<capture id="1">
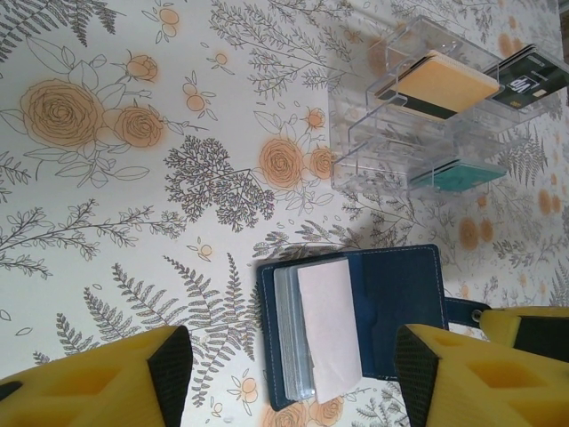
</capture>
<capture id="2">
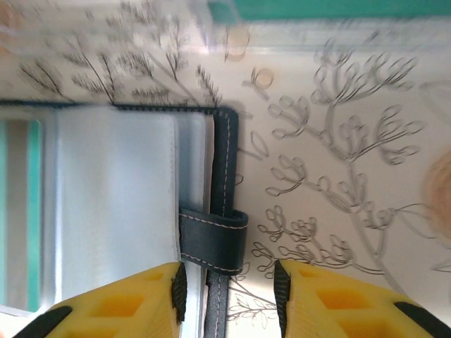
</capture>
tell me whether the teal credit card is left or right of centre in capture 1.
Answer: right
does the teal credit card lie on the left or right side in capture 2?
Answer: left
